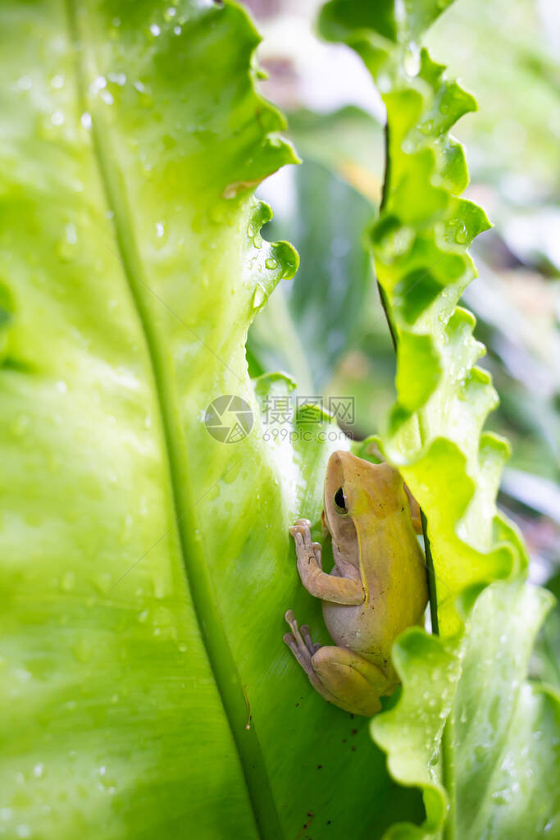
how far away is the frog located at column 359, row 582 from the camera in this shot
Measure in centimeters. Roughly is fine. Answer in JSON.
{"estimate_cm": 19}
